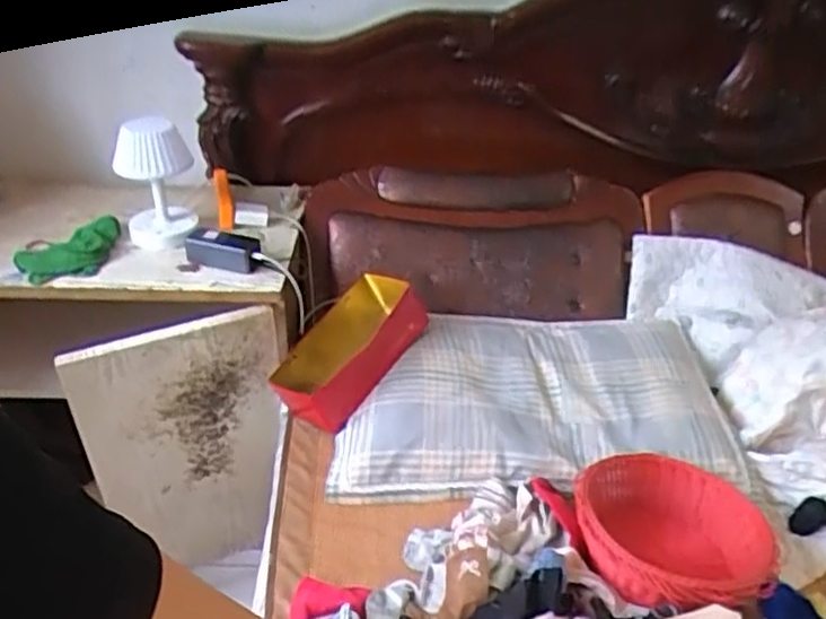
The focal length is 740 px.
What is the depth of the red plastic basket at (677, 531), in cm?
110.0
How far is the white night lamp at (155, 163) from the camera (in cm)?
138.0
